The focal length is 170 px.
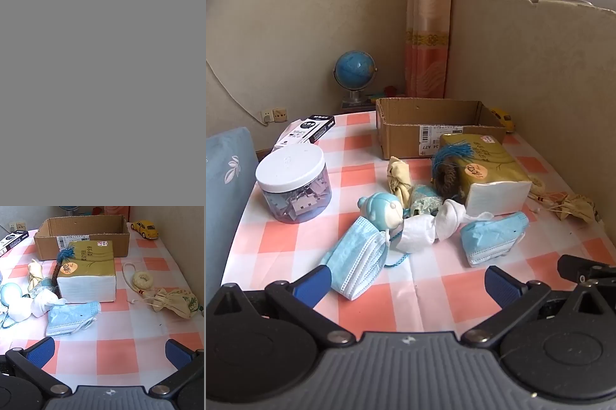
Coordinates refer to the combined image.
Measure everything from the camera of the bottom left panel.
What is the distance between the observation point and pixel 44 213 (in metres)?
1.219

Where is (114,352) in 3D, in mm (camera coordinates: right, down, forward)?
(17, 63, 240)

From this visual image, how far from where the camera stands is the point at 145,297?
0.998 feet

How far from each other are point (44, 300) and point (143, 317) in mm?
162

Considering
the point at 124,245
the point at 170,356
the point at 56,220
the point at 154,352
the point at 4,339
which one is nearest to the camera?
the point at 170,356

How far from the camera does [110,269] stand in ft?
0.907

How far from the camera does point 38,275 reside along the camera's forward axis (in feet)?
1.114

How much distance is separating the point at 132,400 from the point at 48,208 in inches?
58.38

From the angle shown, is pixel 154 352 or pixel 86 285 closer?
pixel 154 352

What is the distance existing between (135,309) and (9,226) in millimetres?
1499

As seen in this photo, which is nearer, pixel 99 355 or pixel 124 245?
pixel 99 355

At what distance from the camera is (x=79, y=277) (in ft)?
0.875

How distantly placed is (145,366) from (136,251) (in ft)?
1.014

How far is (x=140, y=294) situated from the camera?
318 mm

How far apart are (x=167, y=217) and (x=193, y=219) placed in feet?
0.478

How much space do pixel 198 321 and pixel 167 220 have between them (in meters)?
0.309

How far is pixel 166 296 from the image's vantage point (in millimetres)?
268

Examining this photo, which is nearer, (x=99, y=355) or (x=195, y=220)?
(x=99, y=355)

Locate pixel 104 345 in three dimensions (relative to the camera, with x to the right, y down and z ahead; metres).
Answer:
(0.004, 0.054, 0.248)

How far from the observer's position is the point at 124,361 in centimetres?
22.9

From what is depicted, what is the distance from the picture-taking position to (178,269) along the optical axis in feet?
1.221

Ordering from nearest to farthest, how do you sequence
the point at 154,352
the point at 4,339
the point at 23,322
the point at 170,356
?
the point at 170,356
the point at 154,352
the point at 4,339
the point at 23,322

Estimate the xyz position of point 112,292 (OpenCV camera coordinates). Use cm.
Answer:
(1.8, -2.7, 28.7)
